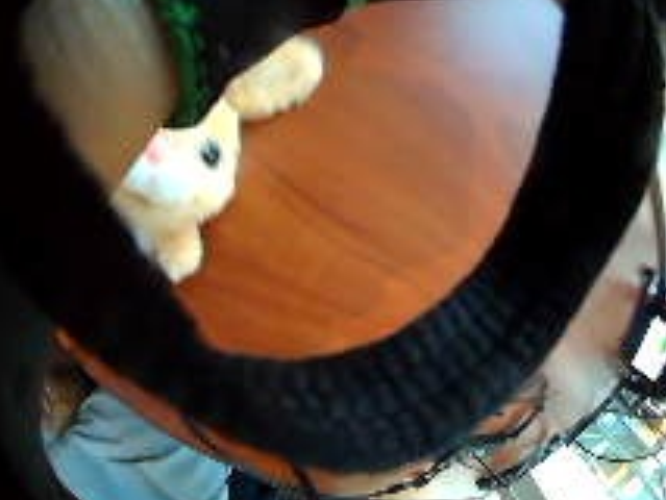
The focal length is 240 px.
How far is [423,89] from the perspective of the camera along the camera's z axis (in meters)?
0.117

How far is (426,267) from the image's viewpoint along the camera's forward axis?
0.153 metres

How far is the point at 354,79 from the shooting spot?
0.116m

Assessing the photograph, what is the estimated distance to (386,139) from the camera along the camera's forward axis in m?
0.127

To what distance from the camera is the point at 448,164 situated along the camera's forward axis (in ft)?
0.427

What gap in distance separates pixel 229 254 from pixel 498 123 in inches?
7.78

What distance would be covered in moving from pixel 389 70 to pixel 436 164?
6.4cm

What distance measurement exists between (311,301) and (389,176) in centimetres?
9.7

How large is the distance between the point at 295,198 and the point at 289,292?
0.063m

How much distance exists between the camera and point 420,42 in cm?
10.6

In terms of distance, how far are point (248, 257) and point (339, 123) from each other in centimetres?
9.9

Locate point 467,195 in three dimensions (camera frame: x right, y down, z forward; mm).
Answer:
(87, -37, 136)

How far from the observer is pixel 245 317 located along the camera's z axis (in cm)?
16.7

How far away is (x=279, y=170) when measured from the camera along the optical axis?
0.134 m

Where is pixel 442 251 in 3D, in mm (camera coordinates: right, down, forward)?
(74, 1, 150)

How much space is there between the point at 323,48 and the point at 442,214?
126 millimetres

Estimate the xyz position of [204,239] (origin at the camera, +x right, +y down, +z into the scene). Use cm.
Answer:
(-8.4, -0.7, 14.7)

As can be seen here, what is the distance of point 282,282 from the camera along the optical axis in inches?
6.19
